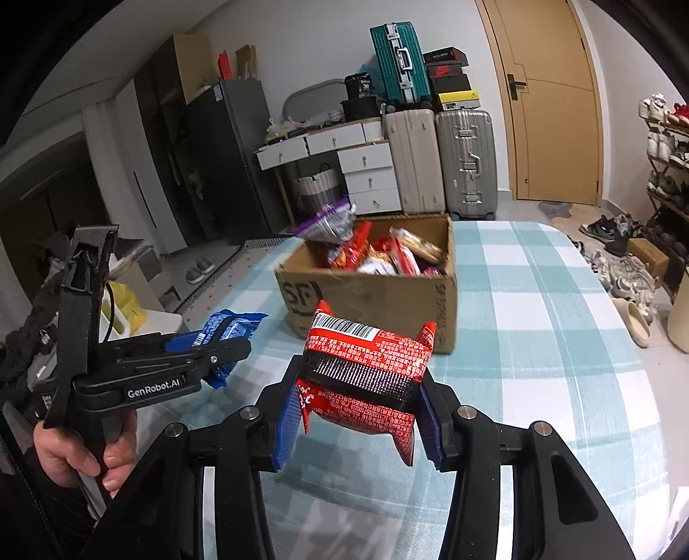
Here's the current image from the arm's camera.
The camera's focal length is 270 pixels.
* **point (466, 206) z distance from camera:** 151.7 cm
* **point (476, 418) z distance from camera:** 6.9 cm
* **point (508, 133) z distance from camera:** 148.5 cm
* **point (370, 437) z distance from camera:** 21.7 cm
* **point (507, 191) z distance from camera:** 178.1 cm
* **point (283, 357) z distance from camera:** 32.7 cm
